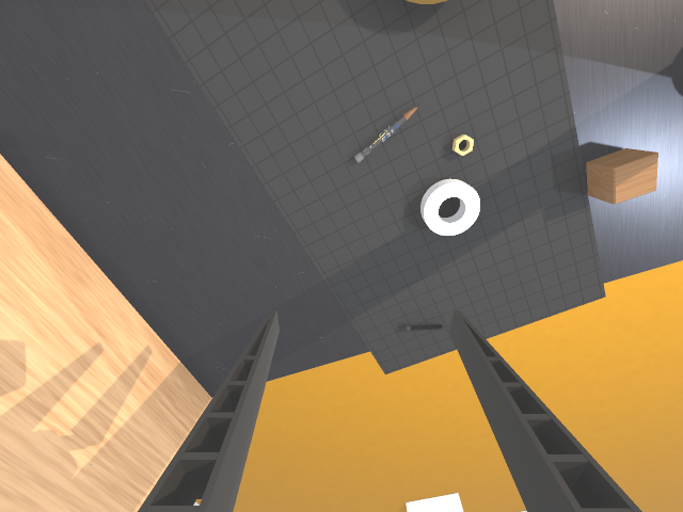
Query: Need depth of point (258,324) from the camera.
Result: Close to 461 mm.
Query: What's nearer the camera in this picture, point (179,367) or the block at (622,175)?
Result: It looks like the block at (622,175) is nearer.
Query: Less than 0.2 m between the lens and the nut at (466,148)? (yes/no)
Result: No
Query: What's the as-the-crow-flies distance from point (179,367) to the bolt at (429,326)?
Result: 413 mm or so.
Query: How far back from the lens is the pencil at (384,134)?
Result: It's 329 mm away.
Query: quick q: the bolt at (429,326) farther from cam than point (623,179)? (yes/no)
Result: Yes
